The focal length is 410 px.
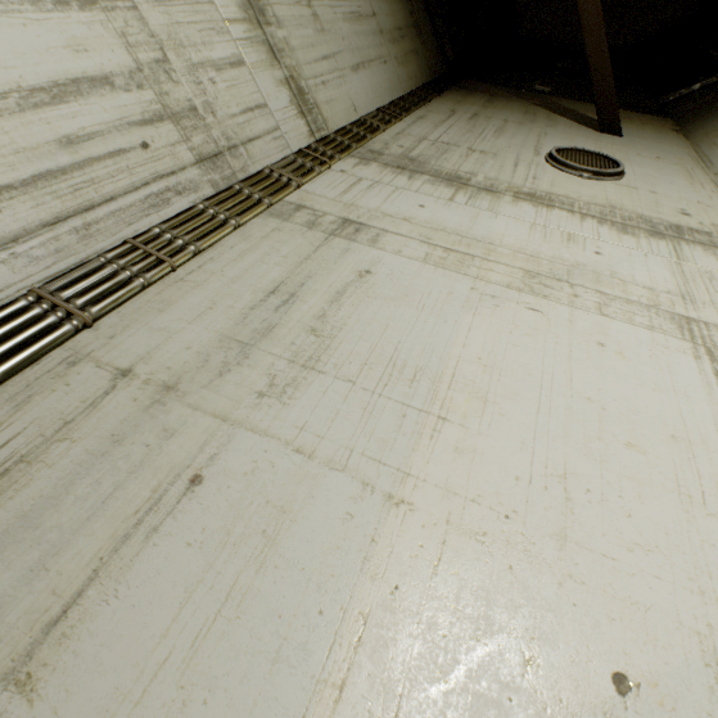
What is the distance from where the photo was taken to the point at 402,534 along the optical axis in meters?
1.37

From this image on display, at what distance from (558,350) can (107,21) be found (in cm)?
326

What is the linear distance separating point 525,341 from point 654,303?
42.8 inches

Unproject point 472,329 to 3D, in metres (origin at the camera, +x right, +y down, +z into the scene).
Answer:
(0.61, -0.16, 2.20)

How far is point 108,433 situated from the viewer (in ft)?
5.02

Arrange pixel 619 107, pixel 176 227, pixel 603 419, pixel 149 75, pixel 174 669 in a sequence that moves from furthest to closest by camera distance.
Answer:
pixel 619 107
pixel 149 75
pixel 176 227
pixel 603 419
pixel 174 669

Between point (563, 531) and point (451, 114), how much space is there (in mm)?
5798

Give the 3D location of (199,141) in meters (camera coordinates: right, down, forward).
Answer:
(-1.13, -1.54, 2.88)

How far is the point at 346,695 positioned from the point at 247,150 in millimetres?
3440

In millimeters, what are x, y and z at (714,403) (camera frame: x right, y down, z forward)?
(1710, 213, 1967)

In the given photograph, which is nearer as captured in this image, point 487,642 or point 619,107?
point 487,642

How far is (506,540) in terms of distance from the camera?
1391 mm

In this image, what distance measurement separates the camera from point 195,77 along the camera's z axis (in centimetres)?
293

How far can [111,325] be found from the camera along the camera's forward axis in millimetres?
1943

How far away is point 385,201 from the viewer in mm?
3292

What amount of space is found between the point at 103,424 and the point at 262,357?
665 millimetres

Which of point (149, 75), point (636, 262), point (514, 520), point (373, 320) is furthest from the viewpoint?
point (636, 262)

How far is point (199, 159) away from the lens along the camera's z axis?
2.86 metres

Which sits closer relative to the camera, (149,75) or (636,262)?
(149,75)

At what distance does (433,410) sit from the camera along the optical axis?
1.76m

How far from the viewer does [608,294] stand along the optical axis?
2.59 meters

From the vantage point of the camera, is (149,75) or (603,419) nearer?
(603,419)

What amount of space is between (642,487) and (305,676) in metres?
1.38
